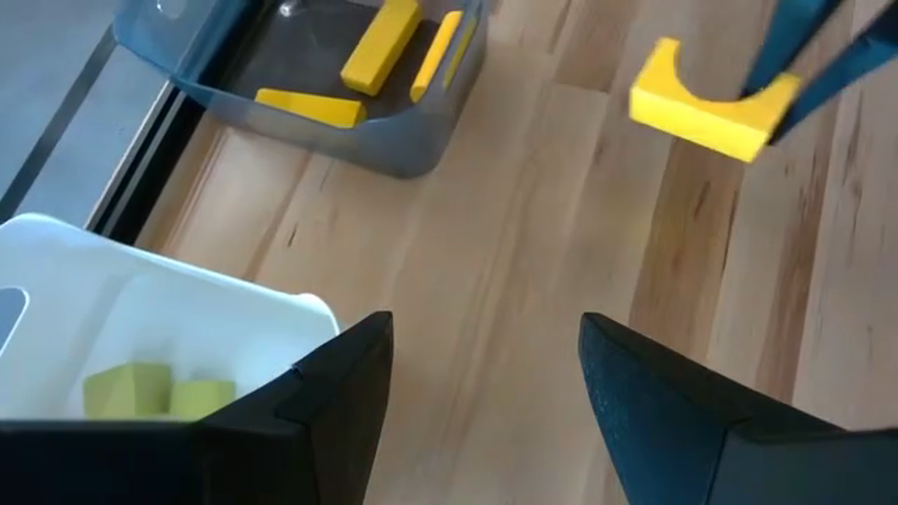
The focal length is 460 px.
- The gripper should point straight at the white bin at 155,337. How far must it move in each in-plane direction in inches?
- Just 7.7 inches left and 3.4 inches down.
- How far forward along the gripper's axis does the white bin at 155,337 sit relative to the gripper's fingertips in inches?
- Roughly 5.8 inches.
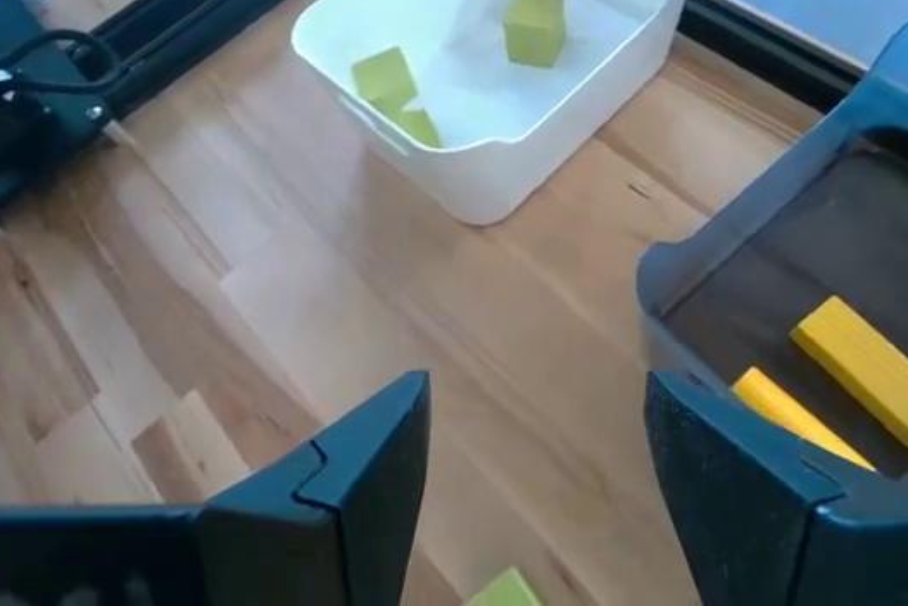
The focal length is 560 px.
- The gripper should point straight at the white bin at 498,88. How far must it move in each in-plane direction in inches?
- Just 0.2 inches left and 2.1 inches up.
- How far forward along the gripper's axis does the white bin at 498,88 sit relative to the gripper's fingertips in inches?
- Roughly 11.6 inches.
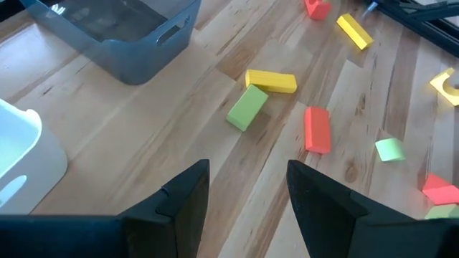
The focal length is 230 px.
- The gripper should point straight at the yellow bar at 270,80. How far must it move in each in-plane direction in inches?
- Just 1.7 inches right and 0.4 inches up.
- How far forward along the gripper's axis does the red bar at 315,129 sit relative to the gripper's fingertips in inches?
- Roughly 7.6 inches.
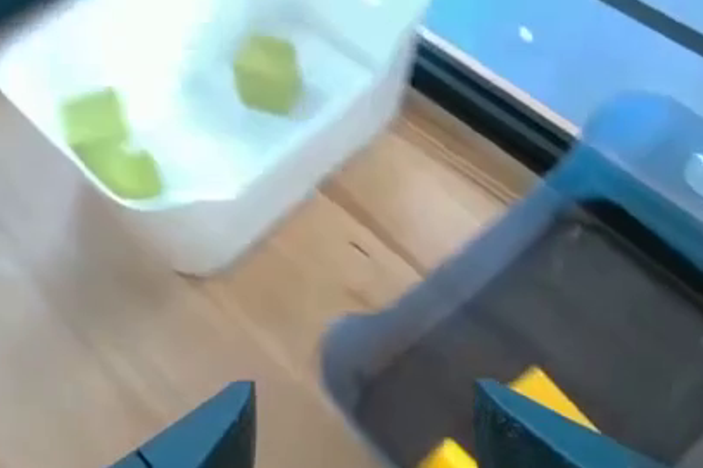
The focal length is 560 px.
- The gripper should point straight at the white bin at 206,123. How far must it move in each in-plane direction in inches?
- Just 3.2 inches left and 1.6 inches up.
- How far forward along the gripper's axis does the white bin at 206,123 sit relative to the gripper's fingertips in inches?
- Roughly 11.1 inches.
